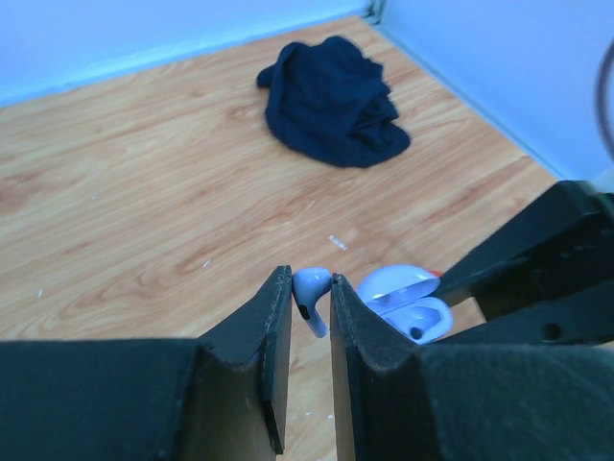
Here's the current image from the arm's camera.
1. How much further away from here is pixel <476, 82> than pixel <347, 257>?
10.7 inches
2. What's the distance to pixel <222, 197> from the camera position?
18.6 inches
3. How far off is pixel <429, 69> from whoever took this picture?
30.5 inches
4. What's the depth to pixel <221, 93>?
22.7 inches
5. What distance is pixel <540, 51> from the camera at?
23.9 inches
